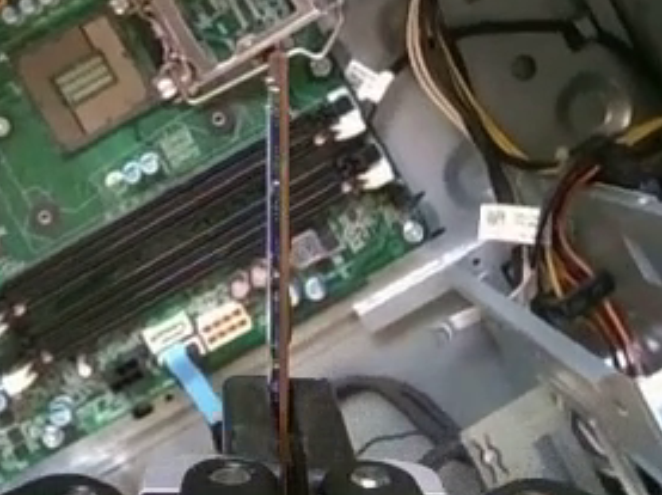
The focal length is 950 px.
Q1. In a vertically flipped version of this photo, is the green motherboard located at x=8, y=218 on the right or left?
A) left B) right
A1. A

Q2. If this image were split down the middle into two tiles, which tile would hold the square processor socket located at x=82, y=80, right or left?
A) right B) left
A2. B

